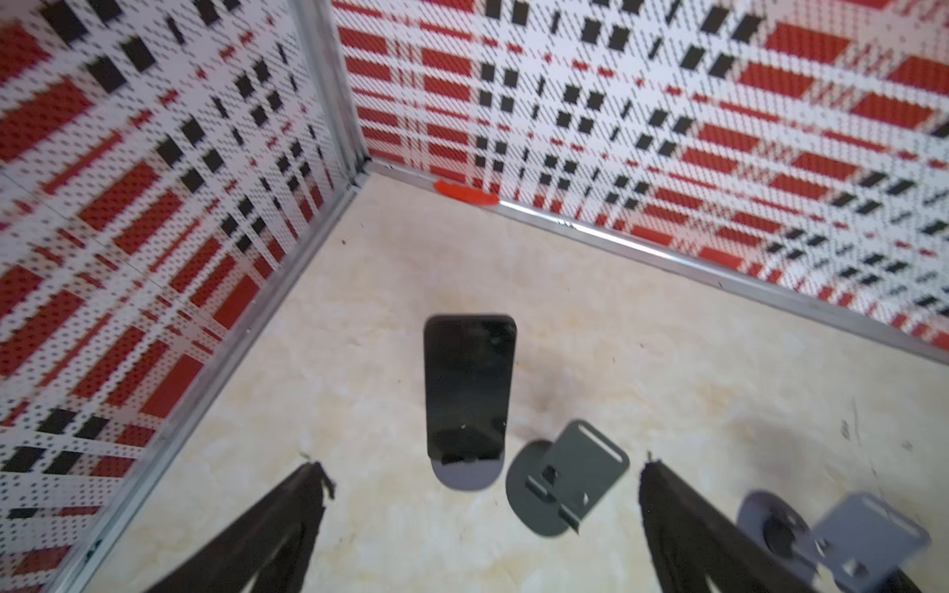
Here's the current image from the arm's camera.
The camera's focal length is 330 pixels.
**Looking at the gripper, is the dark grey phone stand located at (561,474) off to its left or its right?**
Right

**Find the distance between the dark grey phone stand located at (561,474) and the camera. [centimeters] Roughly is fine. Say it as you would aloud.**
Twenty-nine centimetres

